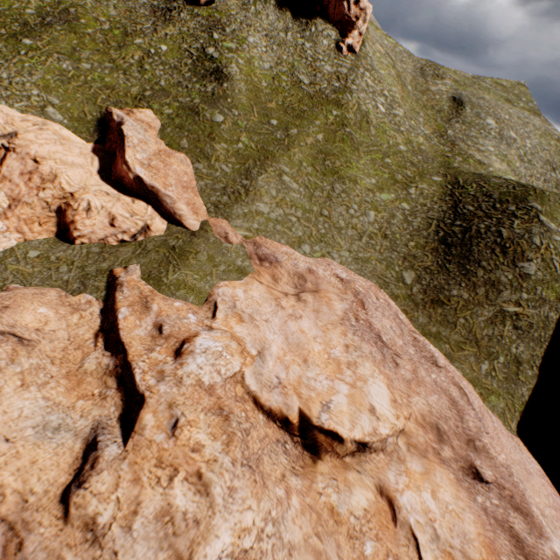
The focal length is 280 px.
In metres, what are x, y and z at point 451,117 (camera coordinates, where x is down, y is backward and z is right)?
(-27.88, -48.09, 29.38)

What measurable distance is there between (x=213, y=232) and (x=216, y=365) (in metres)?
12.2

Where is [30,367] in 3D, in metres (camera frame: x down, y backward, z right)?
(4.50, -14.48, -12.92)

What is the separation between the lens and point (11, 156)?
2280 cm

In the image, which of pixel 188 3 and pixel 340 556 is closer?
pixel 340 556

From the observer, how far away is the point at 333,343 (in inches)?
792

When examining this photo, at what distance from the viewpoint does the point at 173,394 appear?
1441 cm

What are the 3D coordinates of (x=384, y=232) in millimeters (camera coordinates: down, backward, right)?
(-4926, -28922, 10801)

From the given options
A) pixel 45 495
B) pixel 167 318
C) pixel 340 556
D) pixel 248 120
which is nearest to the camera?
pixel 45 495

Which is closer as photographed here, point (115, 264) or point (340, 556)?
point (340, 556)

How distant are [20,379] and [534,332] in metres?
37.1

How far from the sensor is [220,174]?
28250 millimetres

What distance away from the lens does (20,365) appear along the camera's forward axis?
557 inches

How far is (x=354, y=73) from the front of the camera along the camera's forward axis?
40.9m

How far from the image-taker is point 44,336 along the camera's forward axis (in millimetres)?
16438

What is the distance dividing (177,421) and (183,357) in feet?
11.5

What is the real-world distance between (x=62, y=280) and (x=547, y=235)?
4223 cm

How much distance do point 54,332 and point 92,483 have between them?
381 inches

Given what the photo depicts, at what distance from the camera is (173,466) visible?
12.1 metres

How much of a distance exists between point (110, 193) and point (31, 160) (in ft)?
20.1

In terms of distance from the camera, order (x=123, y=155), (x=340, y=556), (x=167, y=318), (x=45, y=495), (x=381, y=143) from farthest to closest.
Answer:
(x=381, y=143) > (x=123, y=155) > (x=167, y=318) > (x=340, y=556) > (x=45, y=495)

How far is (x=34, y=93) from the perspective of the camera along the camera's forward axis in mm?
28953
